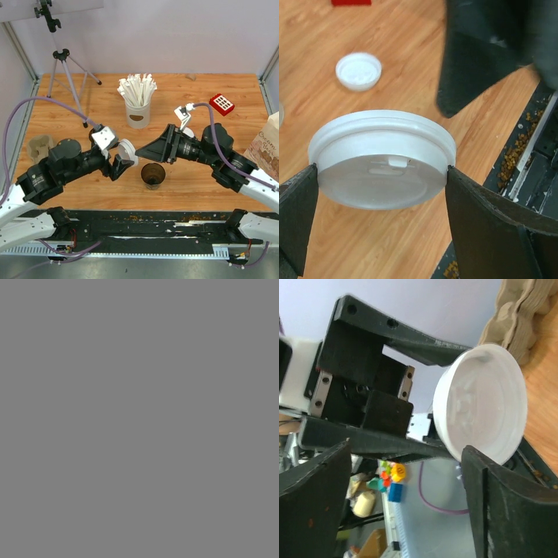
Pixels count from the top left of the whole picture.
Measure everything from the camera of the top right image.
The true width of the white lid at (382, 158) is 80 millimetres.
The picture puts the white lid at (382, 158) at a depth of 120 millimetres.
